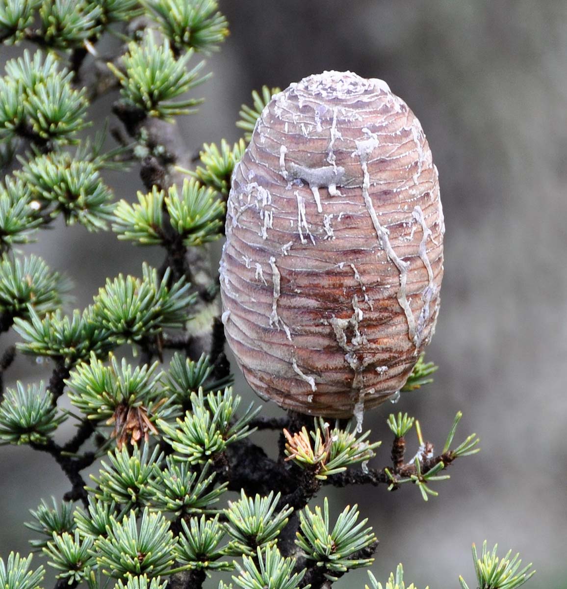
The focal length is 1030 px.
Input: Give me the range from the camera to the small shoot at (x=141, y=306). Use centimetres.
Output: 27.8 centimetres
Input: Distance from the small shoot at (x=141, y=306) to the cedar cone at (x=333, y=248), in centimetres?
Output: 6.2 centimetres
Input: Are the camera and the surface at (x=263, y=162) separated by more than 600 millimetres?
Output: no
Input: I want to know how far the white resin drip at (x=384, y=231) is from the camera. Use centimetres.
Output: 24.4 centimetres
